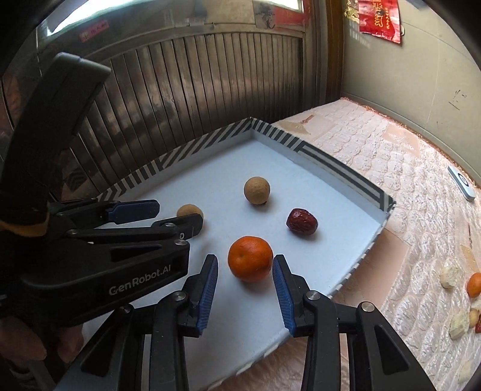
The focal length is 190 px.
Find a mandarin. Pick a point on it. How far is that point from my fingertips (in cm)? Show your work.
Where the fingertips would meet: pixel (243, 264), depth ≈ 12.9 cm
Mandarin: pixel (250, 258), depth ≈ 12.0 cm
Ahead = object depth - fingertip depth = 12.0 - 12.9 = -0.9 cm
Right of the fingertips ≈ 0.5 cm
Down from the fingertips ≈ -0.7 cm
Straight-line distance = √(ahead² + right² + down²) = √((-0.9)² + 0.5² + (-0.7)²) = 1.2 cm
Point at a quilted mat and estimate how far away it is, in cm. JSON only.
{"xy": [390, 168], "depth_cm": 21.4}
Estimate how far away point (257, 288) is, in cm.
13.6
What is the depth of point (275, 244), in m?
0.159
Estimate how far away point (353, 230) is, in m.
0.157
